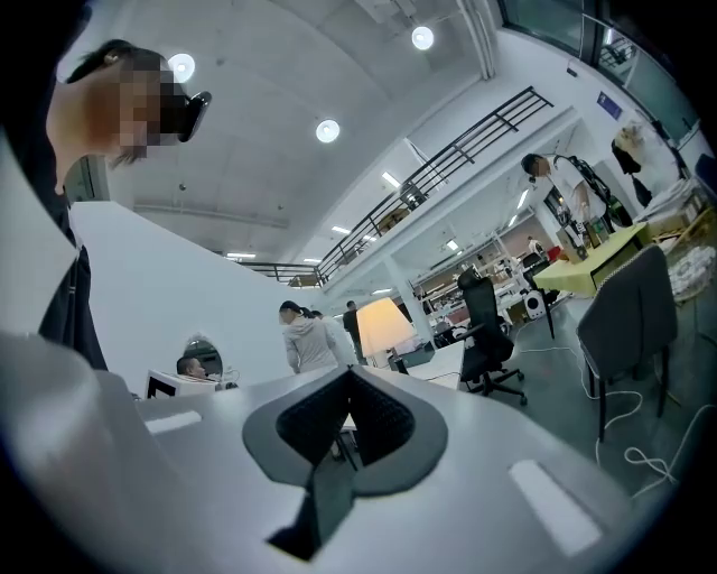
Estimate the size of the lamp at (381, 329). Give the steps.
Real size ≈ 16.4 cm
Edges: (369, 304), (391, 348)
Apparent size = √((391 - 369)² + (348 - 304)²) = 49 px
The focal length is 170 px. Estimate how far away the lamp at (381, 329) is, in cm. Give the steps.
Distance from the camera = focal length × real size / apparent size = 170 × 16.4 / 49 = 56.9 cm
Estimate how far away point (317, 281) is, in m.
5.458
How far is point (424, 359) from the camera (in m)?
0.801
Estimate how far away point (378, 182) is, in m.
5.452
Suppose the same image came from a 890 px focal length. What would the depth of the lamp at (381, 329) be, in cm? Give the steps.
Distance from the camera = focal length × real size / apparent size = 890 × 16.4 / 49 = 297.9 cm
